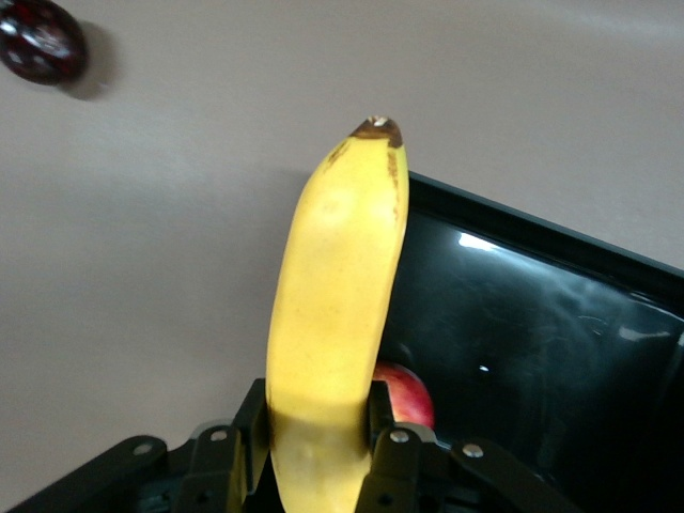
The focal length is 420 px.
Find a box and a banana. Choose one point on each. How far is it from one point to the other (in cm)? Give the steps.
Box: pixel (534, 229), depth ≈ 26.0 cm
Banana: pixel (337, 290), depth ≈ 12.7 cm
Difference in the image plane ≈ 12.5 cm
Depth difference = 26.0 − 12.7 = 13.3 cm
Distance = √(difference in the image plane² + depth difference²) = √(12.5² + 13.3²) = 18.3 cm
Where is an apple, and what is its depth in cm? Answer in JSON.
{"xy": [406, 394], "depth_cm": 29.1}
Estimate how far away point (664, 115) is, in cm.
32.4
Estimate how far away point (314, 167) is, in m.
0.340
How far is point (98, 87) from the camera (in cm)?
34.0
